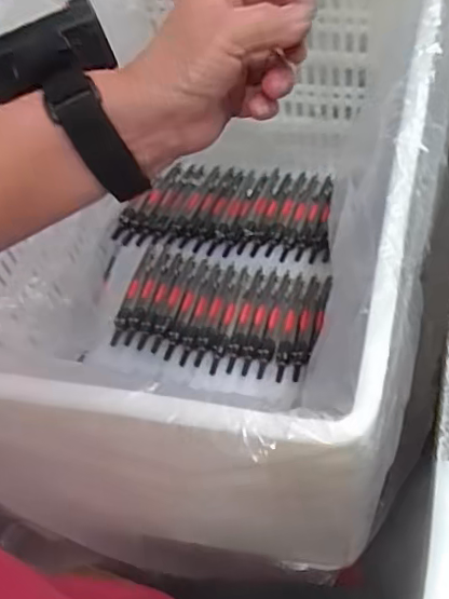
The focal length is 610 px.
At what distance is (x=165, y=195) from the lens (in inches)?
29.41

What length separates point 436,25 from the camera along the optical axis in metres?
0.46

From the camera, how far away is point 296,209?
698 mm

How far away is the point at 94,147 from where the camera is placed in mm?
357

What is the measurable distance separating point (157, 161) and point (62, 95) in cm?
5.5

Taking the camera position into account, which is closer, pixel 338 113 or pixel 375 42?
pixel 375 42

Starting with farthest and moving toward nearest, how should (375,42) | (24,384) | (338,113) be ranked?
(338,113) → (375,42) → (24,384)

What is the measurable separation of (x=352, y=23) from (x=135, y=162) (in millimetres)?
350

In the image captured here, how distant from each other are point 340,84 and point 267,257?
0.18m

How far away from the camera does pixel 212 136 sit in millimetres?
381

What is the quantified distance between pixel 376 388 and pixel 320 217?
41.5 cm

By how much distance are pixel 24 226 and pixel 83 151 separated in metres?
0.05

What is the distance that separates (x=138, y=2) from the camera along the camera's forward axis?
25.27 inches

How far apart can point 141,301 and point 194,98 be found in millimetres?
326

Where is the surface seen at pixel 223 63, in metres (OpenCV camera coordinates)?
(0.003, -0.115, 0.349)

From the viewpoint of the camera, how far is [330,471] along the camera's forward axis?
0.993 ft

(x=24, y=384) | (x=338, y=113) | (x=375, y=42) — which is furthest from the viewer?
(x=338, y=113)

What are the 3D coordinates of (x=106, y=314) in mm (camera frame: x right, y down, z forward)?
(-116, 22, 649)

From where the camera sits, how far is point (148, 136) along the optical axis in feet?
1.18

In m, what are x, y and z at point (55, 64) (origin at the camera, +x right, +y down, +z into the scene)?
(-0.082, -0.114, 0.360)

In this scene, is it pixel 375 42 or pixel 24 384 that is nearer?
pixel 24 384

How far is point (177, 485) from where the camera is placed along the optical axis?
32.4 centimetres

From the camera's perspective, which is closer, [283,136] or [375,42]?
[375,42]
